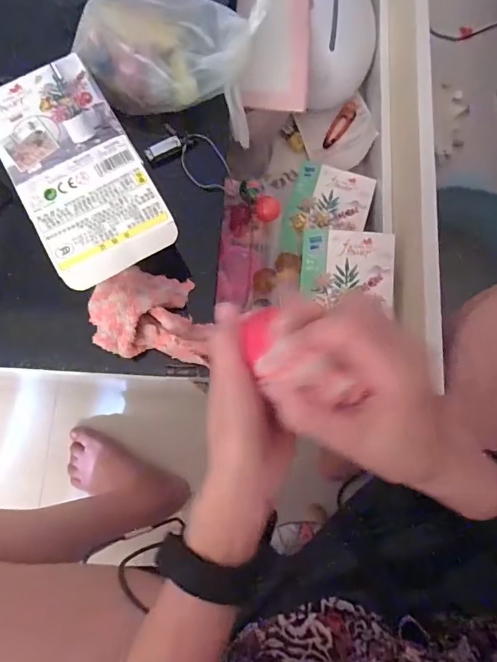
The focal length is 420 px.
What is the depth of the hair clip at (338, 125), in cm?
58.9
